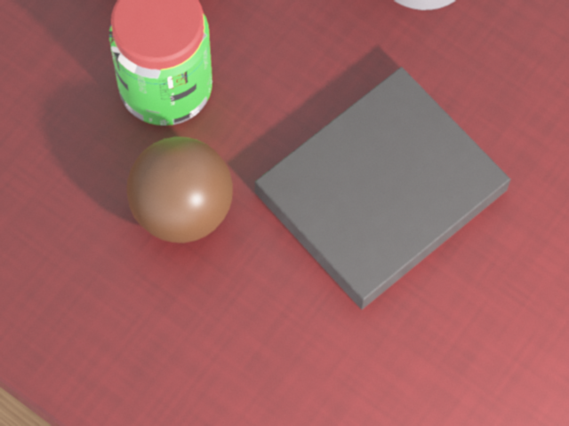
(1) Estimate depth: the jar at (161, 59). Measure in centimeters. No need to be exact.
Solution: 104 centimetres
(2) Between the jar at (161, 59) and point (127, 90), what's the distance in centimeters? No need to be exact.
Solution: 6 centimetres
(3) please estimate depth for point (368, 369)
Measure in centimeters. No need to be exact.
Solution: 107 centimetres
(4) Could you estimate how far the ball at (180, 189) is from the camera in centimeters? No need to be exact.
Solution: 104 centimetres
(5) Checking: how far is point (548, 44) from the box at (381, 186) in centimeters? No need to be exact.
Solution: 16 centimetres
(6) How much distance separates the camera from the box at (381, 186) in centimeters? No need to be exact.
Solution: 109 centimetres
(7) How far does the ball at (180, 189) sit from point (135, 51) in centimeters? No need to be exact.
Solution: 9 centimetres
